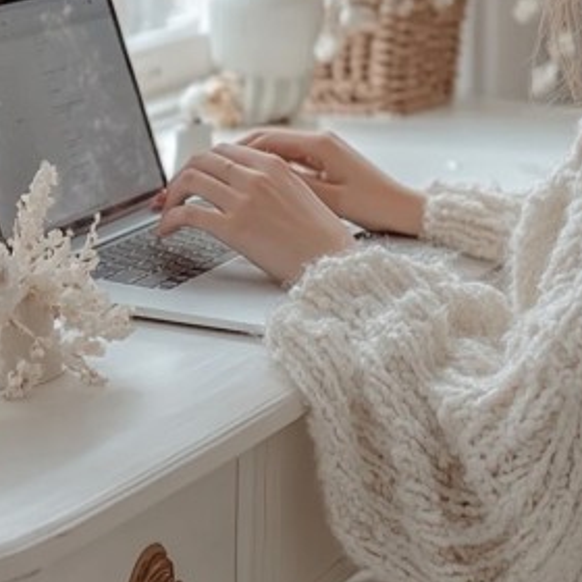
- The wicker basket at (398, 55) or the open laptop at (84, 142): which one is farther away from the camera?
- the wicker basket
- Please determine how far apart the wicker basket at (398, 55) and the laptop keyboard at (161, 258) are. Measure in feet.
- 3.3 feet
